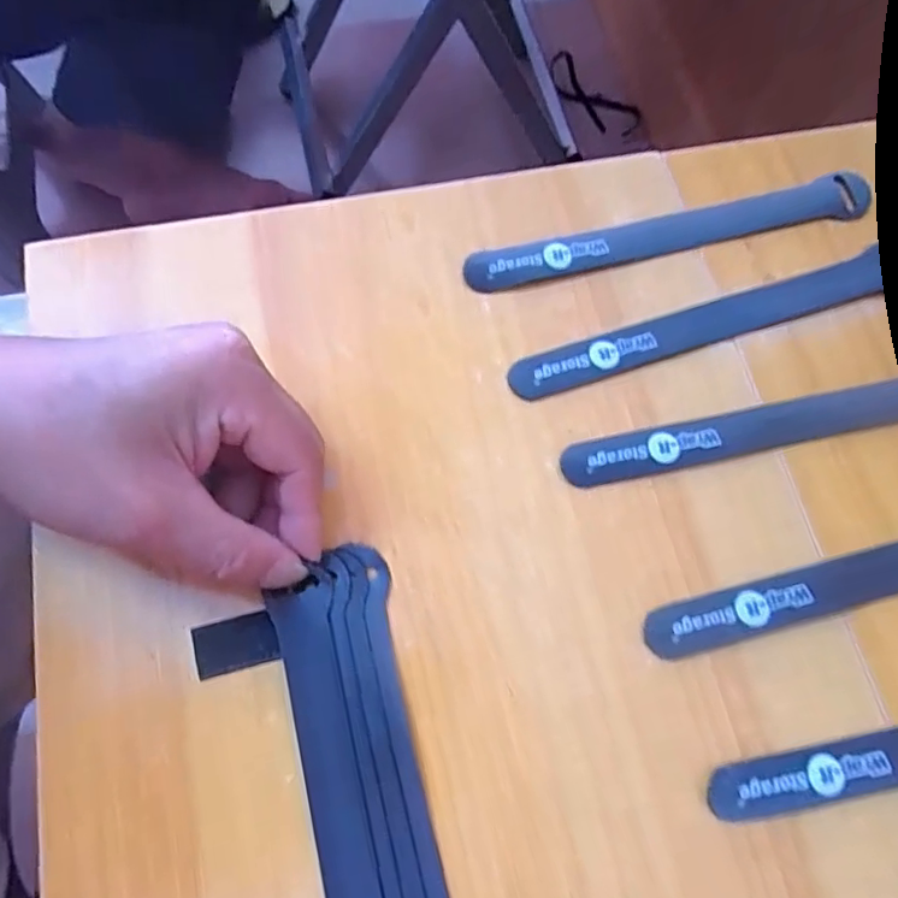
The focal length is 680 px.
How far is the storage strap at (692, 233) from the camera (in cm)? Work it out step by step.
Edge pixels: (462, 274), (872, 190)
Physical size ≈ 19.4 cm
Size in pixels = √((872 - 462)² + (274 - 190)²) = 419 px
Distance from the camera = focal length · physical size / size in pixels = 680 · 19.4 / 419 = 31.5 cm
